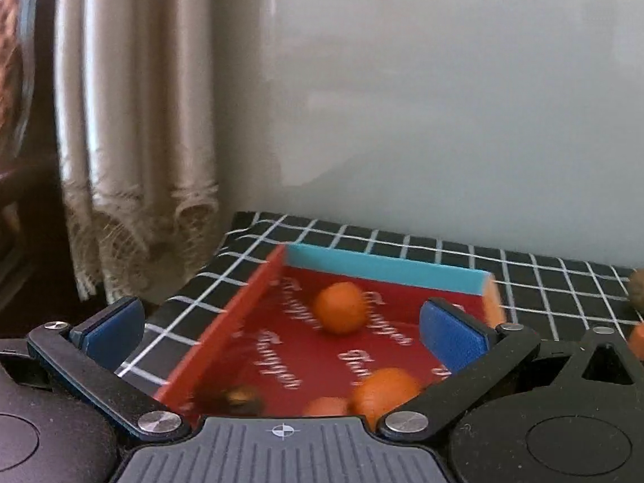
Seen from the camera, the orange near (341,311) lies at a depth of 296 mm.
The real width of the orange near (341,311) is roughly 37 mm.
